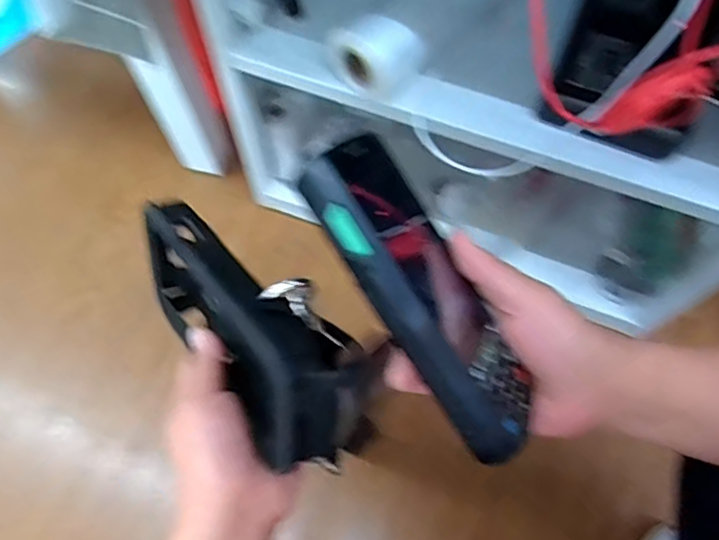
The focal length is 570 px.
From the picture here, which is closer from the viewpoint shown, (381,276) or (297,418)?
(381,276)

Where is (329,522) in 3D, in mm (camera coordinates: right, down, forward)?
(-35, 294, 660)

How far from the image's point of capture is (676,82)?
381 millimetres

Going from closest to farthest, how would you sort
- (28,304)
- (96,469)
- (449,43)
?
(449,43) < (96,469) < (28,304)

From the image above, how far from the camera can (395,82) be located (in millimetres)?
509

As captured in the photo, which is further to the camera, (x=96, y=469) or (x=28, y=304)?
(x=28, y=304)

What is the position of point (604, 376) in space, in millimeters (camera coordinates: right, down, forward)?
(123, 53, 284)

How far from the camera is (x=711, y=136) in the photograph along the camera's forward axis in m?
0.475

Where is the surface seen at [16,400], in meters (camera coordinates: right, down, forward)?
(-0.415, 0.158, 0.686)

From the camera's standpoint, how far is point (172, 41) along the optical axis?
0.626 meters

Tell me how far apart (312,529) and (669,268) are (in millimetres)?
505

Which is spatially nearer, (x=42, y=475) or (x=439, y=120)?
(x=439, y=120)

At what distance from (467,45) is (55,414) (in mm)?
637

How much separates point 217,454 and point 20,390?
527mm

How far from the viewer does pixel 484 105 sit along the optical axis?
519mm

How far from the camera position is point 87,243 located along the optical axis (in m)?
0.786

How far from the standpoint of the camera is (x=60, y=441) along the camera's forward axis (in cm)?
67.1

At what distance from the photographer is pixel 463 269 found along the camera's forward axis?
0.942 ft

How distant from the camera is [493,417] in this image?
0.243 m

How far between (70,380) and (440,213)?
1.684 feet

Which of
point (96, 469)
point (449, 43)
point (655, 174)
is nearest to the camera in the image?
point (655, 174)

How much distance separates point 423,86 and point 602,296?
369 mm

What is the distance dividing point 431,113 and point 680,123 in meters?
0.201
